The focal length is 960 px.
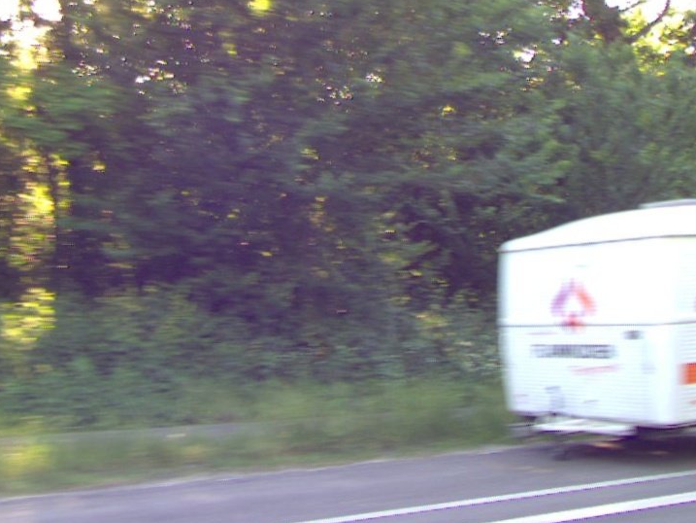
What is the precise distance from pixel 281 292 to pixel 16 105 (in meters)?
5.03

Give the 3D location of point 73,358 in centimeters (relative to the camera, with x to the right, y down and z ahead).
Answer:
(-373, 125, 1256)

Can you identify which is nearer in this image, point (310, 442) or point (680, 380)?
point (680, 380)

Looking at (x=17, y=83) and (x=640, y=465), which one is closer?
(x=640, y=465)

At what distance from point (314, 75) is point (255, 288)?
3645mm

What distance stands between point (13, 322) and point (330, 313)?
5.08m

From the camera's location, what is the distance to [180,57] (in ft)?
47.0

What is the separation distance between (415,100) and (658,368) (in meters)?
6.57

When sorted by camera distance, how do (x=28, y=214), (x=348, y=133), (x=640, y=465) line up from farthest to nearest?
1. (x=28, y=214)
2. (x=348, y=133)
3. (x=640, y=465)

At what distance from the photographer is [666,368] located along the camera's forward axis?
29.7 ft

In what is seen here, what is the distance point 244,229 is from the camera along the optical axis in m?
14.6

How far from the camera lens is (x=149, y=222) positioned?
1381cm

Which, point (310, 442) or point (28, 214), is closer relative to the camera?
point (310, 442)

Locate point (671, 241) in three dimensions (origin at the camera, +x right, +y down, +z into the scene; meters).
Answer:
(2.94, -0.17, 9.24)

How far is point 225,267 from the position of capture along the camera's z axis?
15.0m

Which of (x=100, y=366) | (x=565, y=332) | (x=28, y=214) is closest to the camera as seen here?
(x=565, y=332)

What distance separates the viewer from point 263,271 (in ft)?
49.8

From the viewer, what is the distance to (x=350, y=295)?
16.5 metres

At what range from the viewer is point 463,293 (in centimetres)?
2102

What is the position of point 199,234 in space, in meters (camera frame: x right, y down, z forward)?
(-2.26, -0.39, 14.27)

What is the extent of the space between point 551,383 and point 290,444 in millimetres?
2715

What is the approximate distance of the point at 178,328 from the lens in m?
14.1

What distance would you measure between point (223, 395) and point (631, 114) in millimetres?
11065
